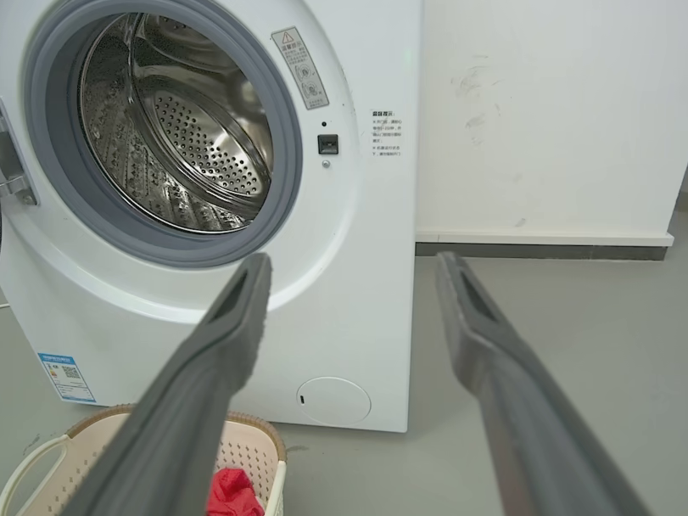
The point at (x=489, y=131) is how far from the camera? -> Close to 979 mm.
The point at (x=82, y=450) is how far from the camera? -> Close to 558 mm.
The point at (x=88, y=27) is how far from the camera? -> Close to 444 mm.
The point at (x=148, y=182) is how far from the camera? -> Close to 822 mm.
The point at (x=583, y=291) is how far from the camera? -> Close to 1004 mm.
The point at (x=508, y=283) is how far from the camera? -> Close to 1050 mm.
